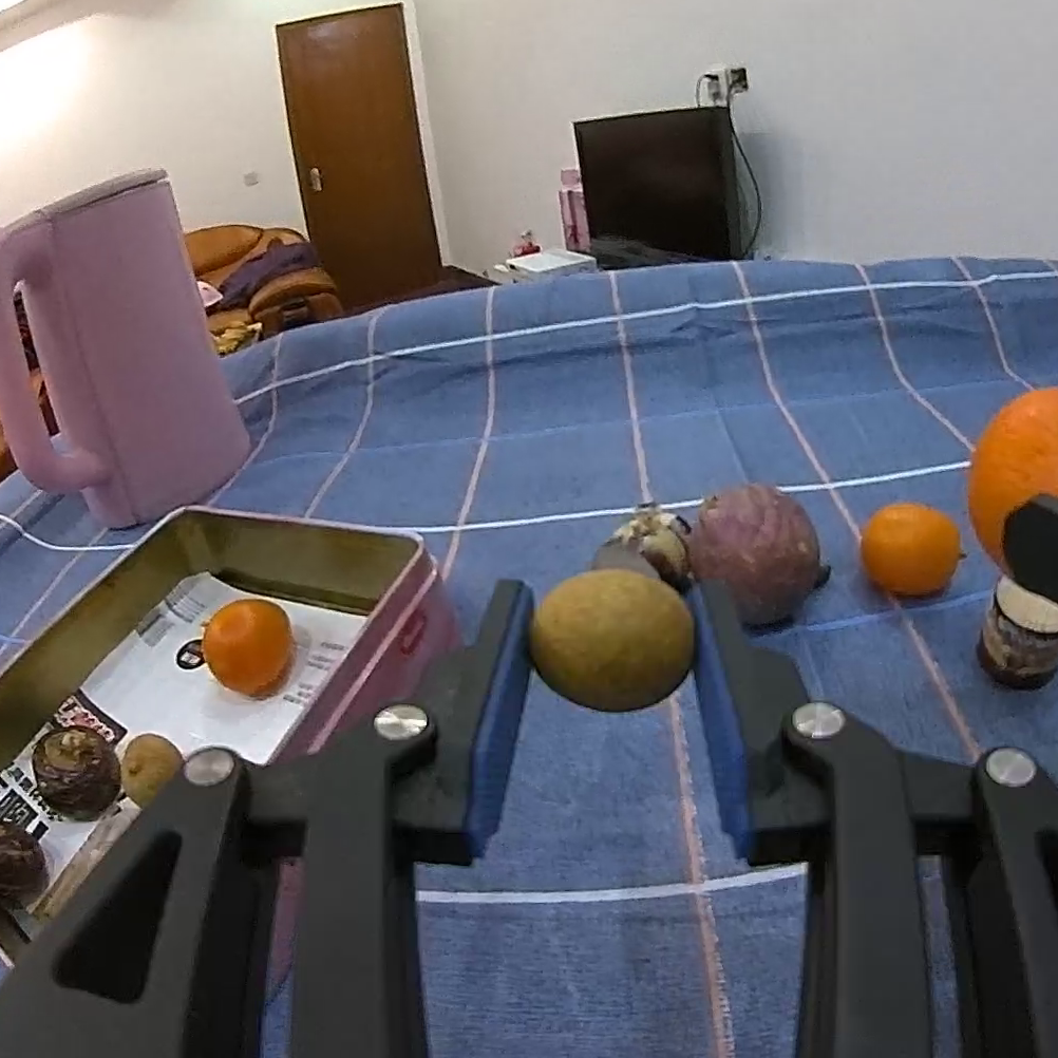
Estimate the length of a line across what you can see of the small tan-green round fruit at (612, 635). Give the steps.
Actual span ~ 2.5 cm
Edges: (612, 569), (612, 711)
Apparent span = 711 - 569 = 142 px
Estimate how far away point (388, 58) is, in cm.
365.0
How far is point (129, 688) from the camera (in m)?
0.201
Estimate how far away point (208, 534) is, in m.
0.259
